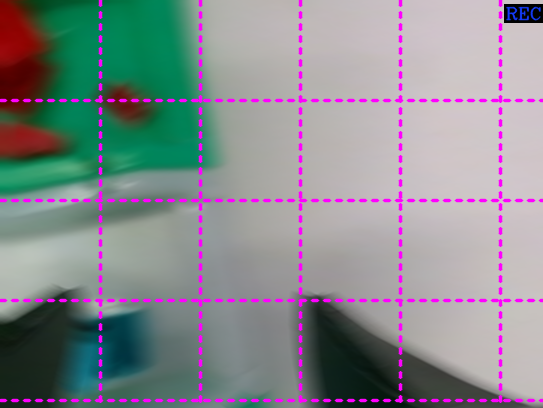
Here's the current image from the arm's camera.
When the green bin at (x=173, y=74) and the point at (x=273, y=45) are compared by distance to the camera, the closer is the green bin at (x=173, y=74).
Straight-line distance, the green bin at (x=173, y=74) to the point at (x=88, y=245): 11 centimetres.
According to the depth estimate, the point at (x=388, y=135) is 33 centimetres from the camera.
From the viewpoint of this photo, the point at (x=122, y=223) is 29 centimetres away.
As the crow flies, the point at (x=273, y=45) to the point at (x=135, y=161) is 14 centimetres.
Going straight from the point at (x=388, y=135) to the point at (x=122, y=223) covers 17 centimetres.
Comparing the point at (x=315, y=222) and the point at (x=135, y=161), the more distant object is the point at (x=315, y=222).
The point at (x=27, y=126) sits 27 centimetres from the camera.
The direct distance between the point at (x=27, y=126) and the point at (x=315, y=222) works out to 17 centimetres.
